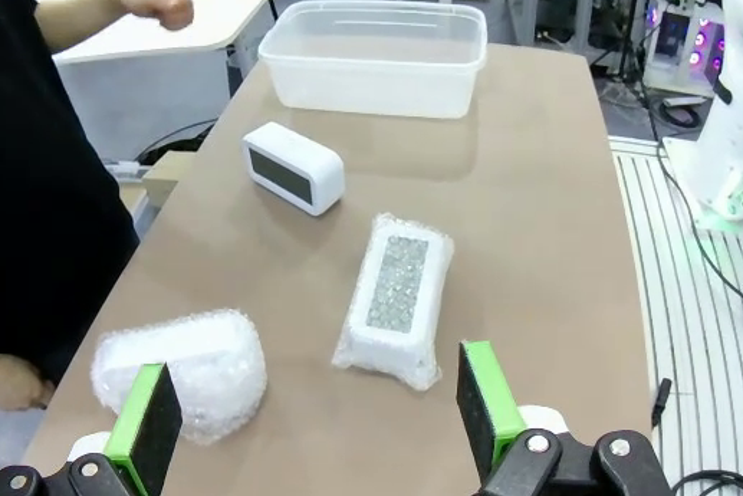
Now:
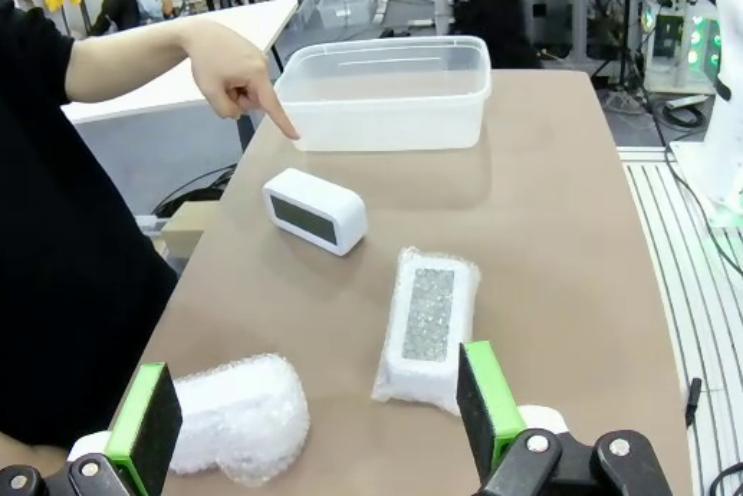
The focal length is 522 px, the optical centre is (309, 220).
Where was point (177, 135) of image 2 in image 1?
[168, 84]
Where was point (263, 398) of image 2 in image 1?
[220, 355]
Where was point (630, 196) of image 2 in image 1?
[616, 185]
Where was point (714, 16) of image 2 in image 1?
[721, 19]
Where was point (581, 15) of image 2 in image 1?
[586, 2]
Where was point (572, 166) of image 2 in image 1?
[561, 148]
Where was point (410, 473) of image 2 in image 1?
[364, 445]
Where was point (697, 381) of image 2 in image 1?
[667, 382]
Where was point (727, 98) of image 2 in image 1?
[728, 101]
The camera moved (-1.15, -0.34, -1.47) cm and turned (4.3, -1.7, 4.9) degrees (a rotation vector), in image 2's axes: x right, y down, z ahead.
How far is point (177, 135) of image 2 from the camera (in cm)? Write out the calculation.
In image 1: (168, 84)
Lens distortion: small
With the camera's turn undone = (168, 84) rotated by (-4.3, 1.7, -4.9) degrees = (177, 137)
Shift in y = 137 - 135 = 2 px, too small to triangulate
Depth by eye ≈ 285.6 cm
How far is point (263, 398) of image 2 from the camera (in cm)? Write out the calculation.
In image 1: (220, 355)
Lens distortion: too large to triangulate
Depth by eye ≈ 42.6 cm
